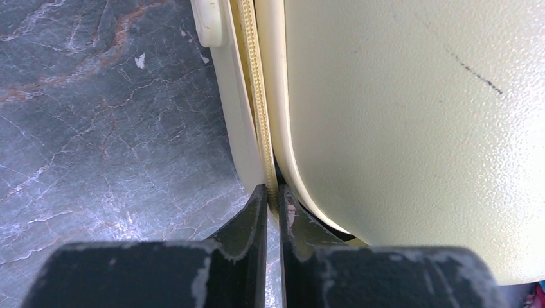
Note to self: check how much farther point (x=171, y=201) is from the camera than point (x=145, y=43). Answer in m. 0.035
Give the depth of point (x=158, y=118) relative to the camera. Answer in m. 0.215
How far into the scene is point (x=412, y=255), counting from the camera (m)? 0.034
what depth is point (x=0, y=172) at
Answer in m. 0.175
For this image, determine the depth of point (x=149, y=152). Answer in m. 0.217
